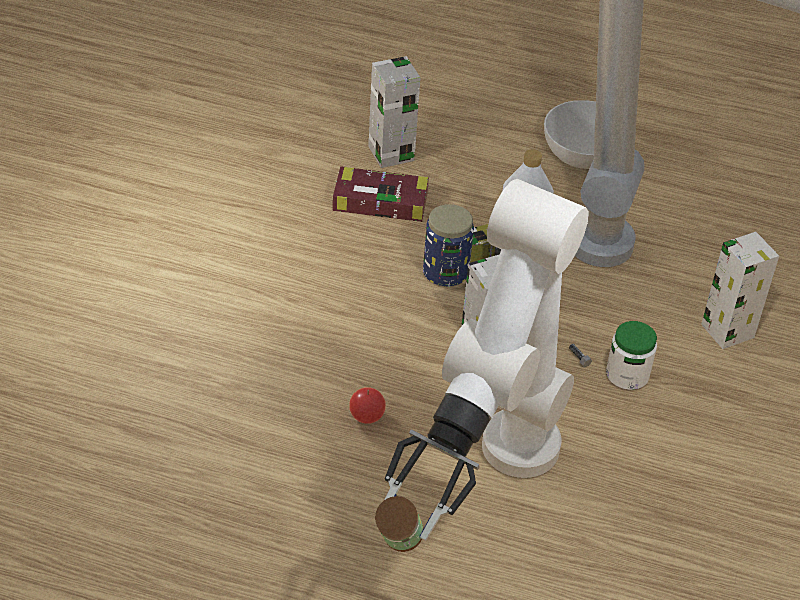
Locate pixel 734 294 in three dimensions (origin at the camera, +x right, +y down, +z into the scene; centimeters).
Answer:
(57.9, -1.0, 267.2)

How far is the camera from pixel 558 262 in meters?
2.102

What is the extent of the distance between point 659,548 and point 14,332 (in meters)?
1.165

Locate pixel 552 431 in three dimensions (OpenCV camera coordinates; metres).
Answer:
(0.252, 0.218, 2.556)

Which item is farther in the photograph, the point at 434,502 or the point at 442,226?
the point at 442,226

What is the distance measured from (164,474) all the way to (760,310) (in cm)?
107.7

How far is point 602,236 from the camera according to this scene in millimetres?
2873

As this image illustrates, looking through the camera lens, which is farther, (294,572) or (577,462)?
(577,462)

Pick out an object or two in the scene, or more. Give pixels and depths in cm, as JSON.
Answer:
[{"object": "box", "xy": [380, 194], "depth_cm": 295.3}]

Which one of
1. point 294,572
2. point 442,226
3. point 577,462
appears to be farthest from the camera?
point 442,226

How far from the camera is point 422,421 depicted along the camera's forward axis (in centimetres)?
260.4

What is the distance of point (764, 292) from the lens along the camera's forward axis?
8.845ft

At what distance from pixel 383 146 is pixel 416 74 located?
166mm

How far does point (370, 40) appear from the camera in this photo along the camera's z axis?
337.3cm

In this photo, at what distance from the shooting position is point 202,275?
282.7cm

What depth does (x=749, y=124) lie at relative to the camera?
322.8 centimetres

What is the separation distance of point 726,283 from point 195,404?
939 mm

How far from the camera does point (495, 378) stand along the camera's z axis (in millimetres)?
2164
